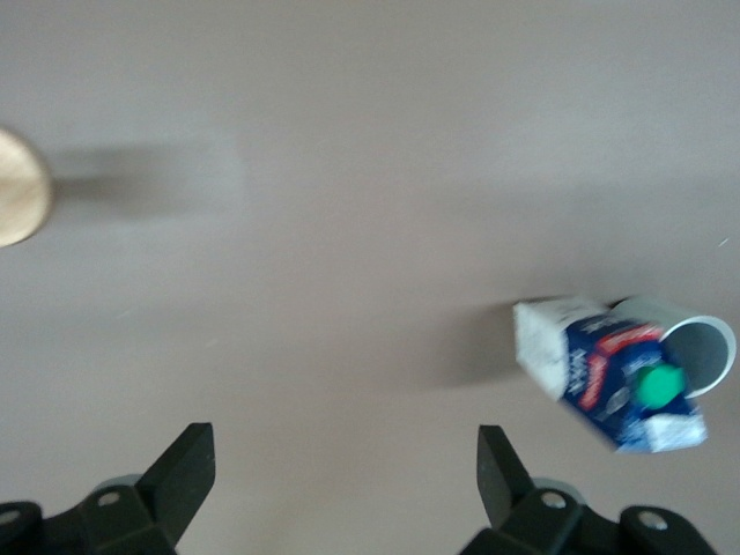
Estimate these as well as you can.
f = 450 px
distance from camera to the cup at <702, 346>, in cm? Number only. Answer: 47.4
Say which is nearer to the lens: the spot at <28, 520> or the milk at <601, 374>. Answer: spot at <28, 520>
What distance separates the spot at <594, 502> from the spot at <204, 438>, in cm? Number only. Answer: 61.0
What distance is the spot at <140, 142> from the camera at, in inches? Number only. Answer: 18.4
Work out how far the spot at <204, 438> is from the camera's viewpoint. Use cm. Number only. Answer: 14.3
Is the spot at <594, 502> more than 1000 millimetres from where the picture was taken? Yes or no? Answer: No
